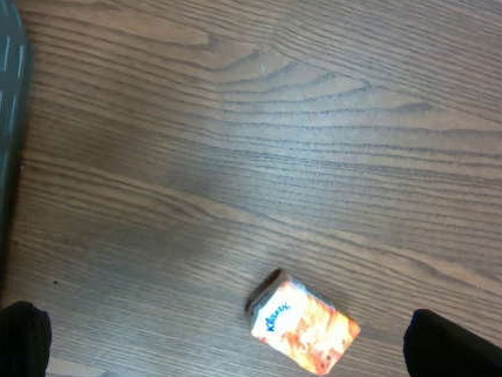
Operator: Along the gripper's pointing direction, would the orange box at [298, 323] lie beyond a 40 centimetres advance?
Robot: No.
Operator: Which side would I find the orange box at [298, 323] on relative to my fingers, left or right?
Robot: Right.
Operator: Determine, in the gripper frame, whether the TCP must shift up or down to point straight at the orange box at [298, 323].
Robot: Down.
